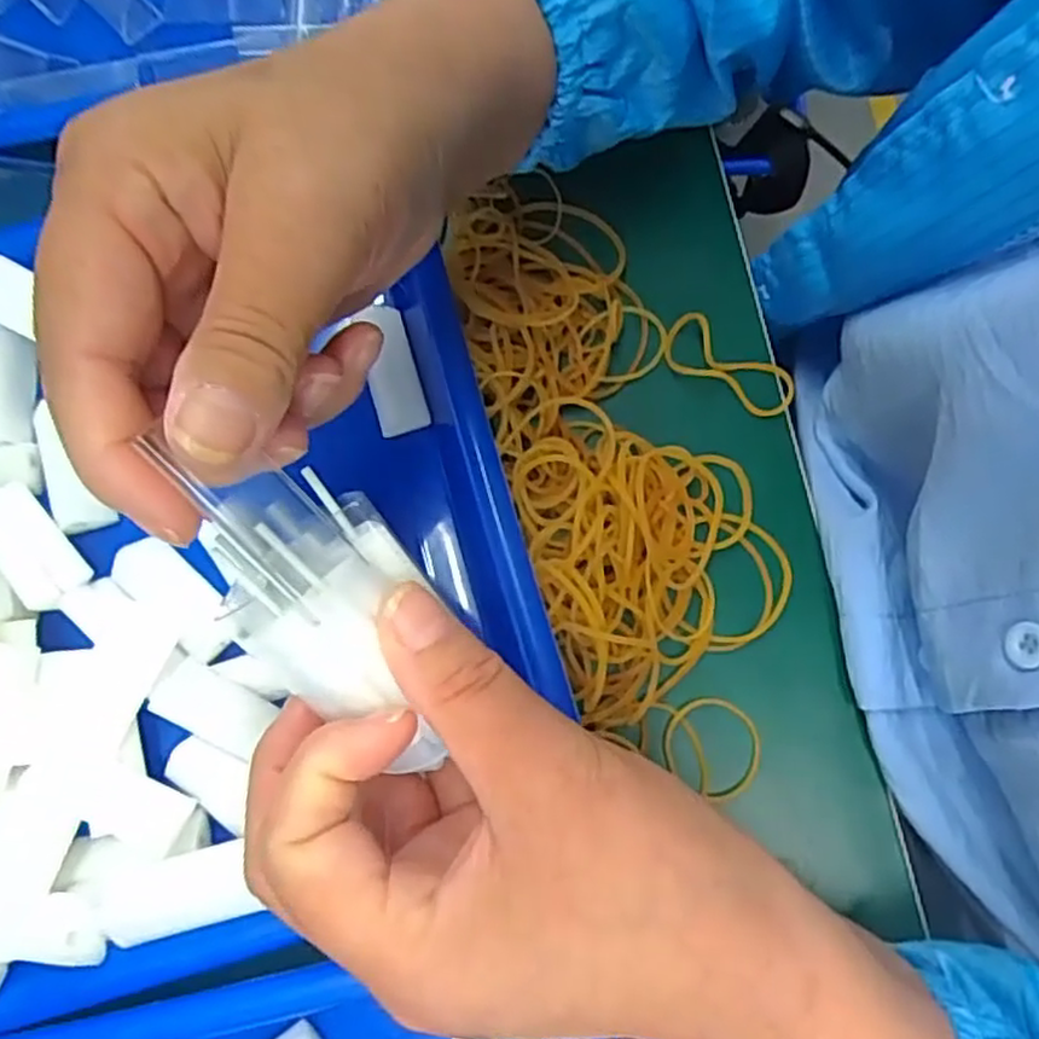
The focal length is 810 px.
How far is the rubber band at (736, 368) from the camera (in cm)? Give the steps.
Opposite edges: (667, 330), (787, 411)
True size ≈ 5.3 cm
Size in pixels = sqrt((787 - 667)^2 + (411 - 330)^2) = 145 px
Depth = focal length * true size / size in pixels = 810 * 5.3 / 145 = 29.6 cm
